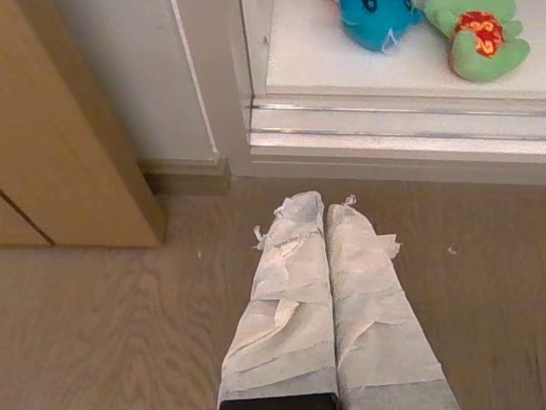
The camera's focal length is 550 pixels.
I'd like the distance from the camera to the surface at (214,274). Round it.
78 cm
Tell me if the surface at (196,285) is nearer to the camera than 100 cm.
Yes
Between the surface at (214,274) and the surface at (14,333), what's the distance? Round it.
30 cm
Tell me the distance from the viewpoint to the surface at (488,42). Round it.
76 cm
